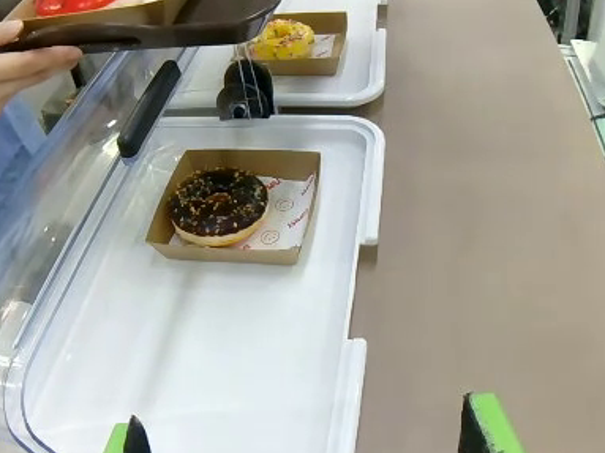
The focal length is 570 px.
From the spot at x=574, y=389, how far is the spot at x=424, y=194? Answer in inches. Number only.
9.4
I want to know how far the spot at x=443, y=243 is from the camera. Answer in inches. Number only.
20.0
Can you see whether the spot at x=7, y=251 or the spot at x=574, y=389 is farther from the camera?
spot at x=574, y=389
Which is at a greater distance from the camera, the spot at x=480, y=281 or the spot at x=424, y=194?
spot at x=424, y=194
